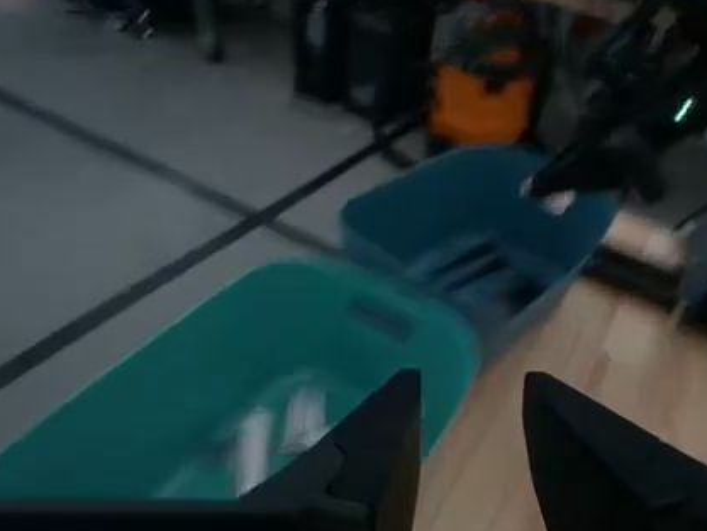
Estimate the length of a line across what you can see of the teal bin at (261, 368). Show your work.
True size ≈ 26.6 cm
Opposite edges: (37, 426), (474, 334)
Size in pixels = √((474 - 37)² + (426 - 334)²) = 447 px
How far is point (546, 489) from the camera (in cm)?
9.1
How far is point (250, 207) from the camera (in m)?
2.165
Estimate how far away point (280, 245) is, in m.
2.012
